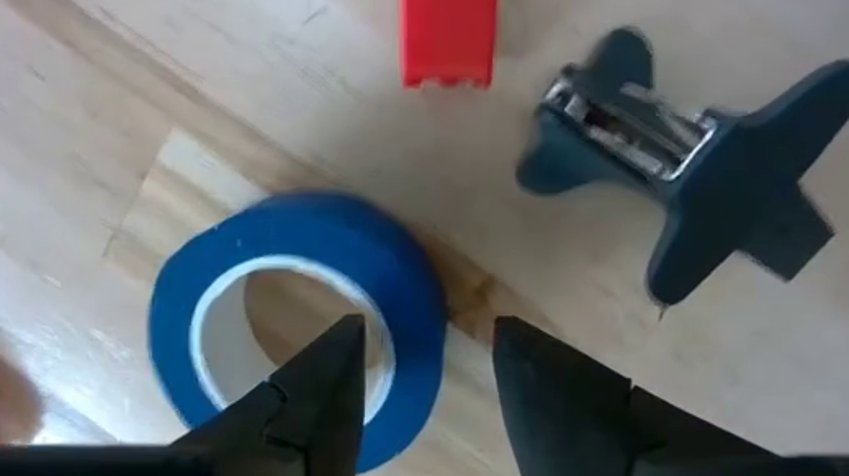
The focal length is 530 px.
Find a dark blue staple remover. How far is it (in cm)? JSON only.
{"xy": [720, 162], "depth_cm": 6.0}
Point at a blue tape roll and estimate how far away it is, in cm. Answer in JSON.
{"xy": [318, 229], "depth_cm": 9.6}
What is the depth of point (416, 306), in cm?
9.8
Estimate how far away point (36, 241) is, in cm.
12.9
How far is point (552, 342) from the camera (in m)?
0.092
